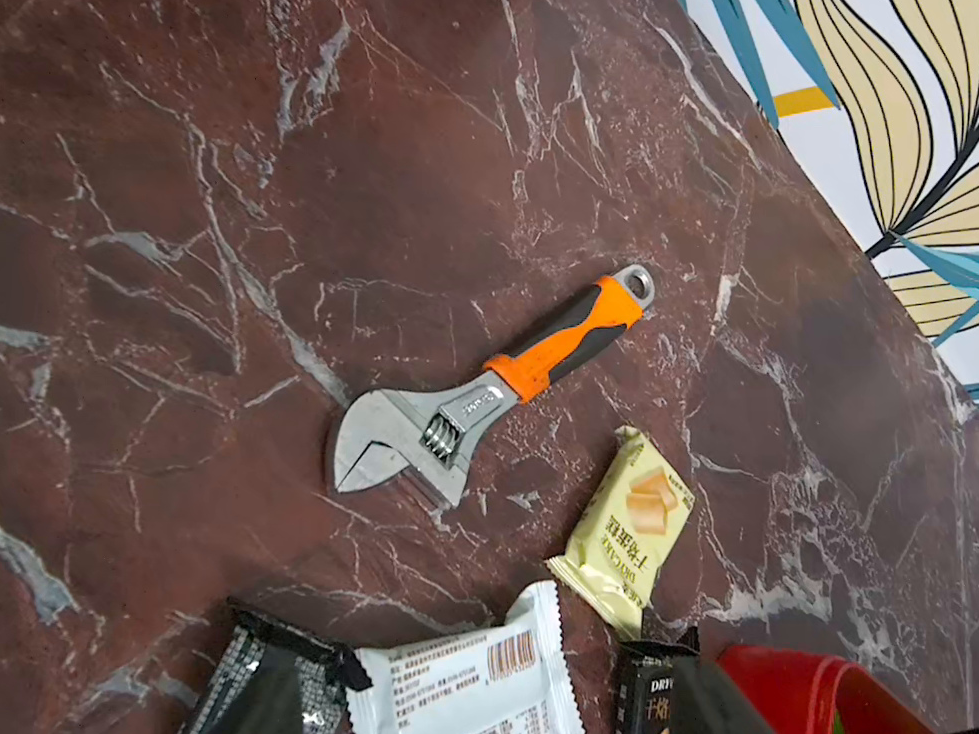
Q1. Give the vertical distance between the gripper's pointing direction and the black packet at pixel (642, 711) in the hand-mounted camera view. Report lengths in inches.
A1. 7.0 inches down

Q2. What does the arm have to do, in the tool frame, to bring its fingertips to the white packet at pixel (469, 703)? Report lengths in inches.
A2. 0.2 inches left, then 5.4 inches down, then 3.7 inches forward

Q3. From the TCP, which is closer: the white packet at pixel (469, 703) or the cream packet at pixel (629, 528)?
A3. The white packet

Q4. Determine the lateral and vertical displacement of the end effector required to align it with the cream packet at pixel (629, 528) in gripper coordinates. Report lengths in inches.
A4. 2.6 inches right, then 5.2 inches down

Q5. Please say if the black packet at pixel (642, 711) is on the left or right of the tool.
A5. Right

